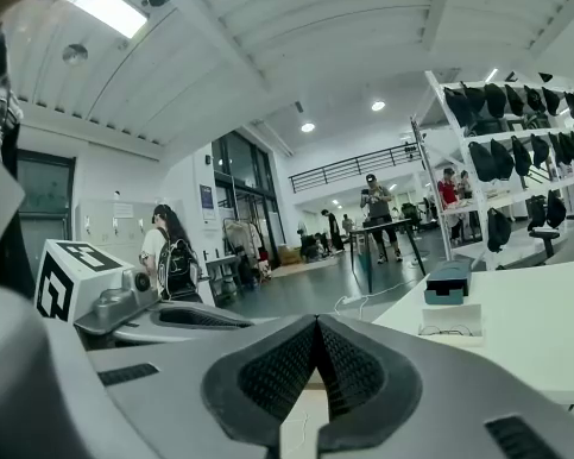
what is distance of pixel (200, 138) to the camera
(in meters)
2.310 meters

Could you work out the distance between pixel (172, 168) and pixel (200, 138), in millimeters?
822 millimeters

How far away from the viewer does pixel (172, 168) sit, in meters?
2.725 meters

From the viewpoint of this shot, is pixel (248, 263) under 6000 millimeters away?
yes

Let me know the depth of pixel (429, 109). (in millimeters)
995 millimeters

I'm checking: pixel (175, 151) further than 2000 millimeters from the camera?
yes

